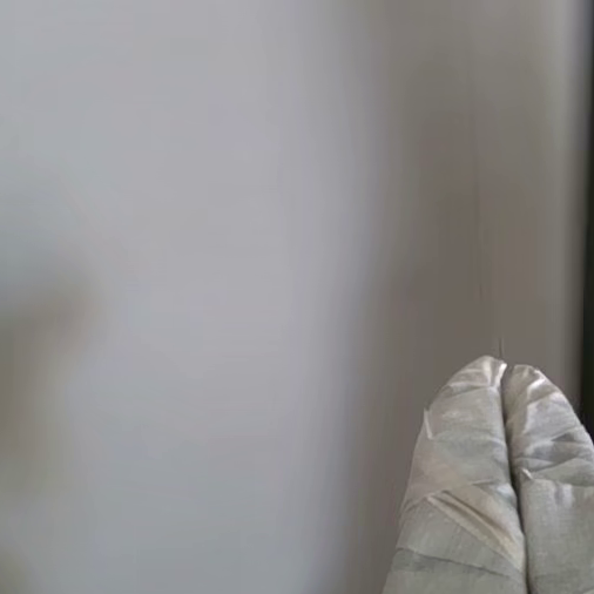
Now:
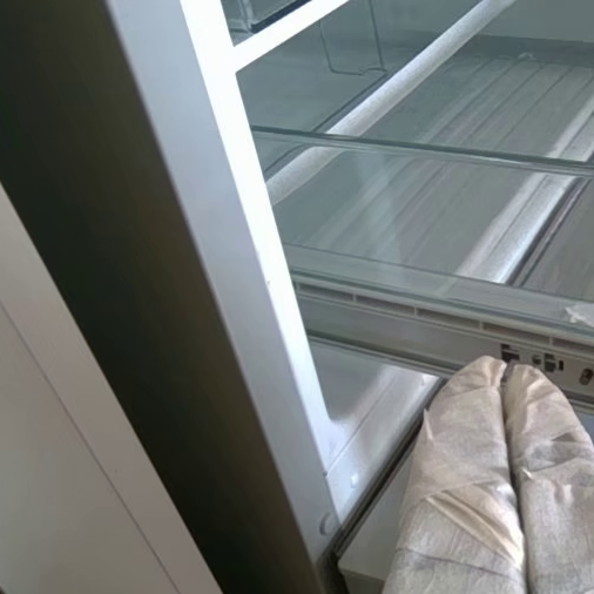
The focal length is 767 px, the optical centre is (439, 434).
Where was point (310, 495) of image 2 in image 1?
out of view
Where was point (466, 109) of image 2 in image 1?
out of view
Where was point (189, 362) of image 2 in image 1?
out of view
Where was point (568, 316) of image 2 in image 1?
out of view
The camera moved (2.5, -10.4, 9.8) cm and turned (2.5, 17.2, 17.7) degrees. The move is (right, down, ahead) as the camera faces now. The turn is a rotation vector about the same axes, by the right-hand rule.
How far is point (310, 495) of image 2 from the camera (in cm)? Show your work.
In image 1: out of view, so can't triangulate
Depth by eye ≈ 34.4 cm
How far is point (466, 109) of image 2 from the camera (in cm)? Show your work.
In image 1: out of view, so can't triangulate
Depth by eye ≈ 57.4 cm
